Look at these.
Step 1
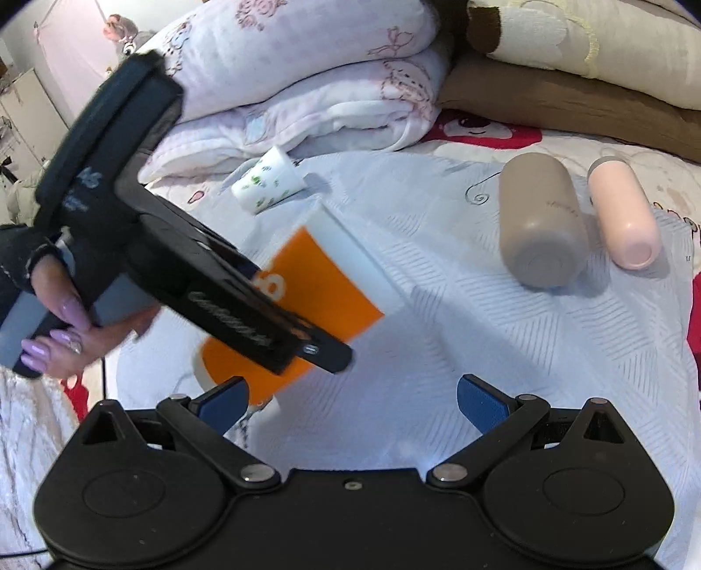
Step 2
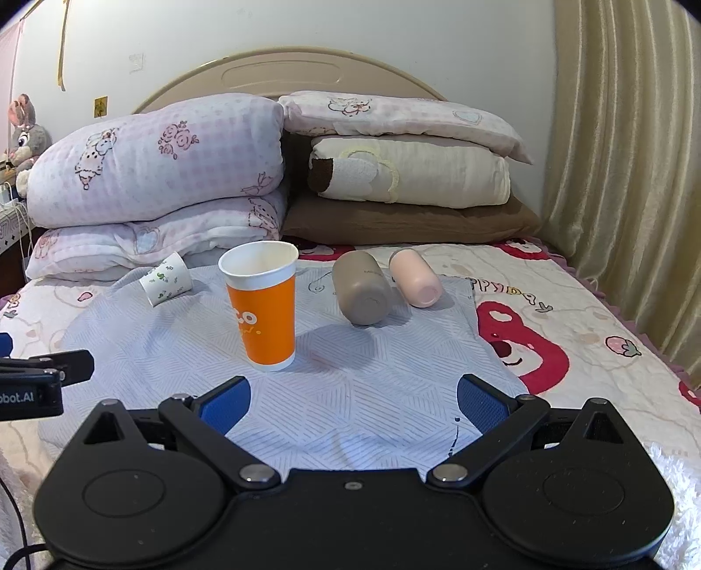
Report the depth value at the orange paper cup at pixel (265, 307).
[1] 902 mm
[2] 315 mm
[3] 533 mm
[2] 315 mm
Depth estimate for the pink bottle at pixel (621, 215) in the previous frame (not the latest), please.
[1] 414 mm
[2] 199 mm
[2] 199 mm
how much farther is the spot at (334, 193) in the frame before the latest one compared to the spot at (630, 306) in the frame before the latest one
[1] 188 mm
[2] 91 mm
[1] 188 mm
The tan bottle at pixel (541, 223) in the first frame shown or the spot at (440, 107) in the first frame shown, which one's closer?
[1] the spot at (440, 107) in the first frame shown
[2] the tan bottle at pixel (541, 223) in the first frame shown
[2] the tan bottle at pixel (541, 223) in the first frame shown
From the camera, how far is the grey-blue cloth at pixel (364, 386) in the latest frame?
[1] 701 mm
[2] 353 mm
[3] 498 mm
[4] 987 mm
[2] 353 mm
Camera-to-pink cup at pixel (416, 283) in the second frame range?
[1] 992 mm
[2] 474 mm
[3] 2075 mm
[2] 474 mm
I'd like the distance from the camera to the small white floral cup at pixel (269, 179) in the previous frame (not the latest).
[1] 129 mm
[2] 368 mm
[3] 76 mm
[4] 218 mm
[2] 368 mm
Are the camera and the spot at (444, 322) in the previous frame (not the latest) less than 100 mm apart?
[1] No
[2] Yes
[1] No
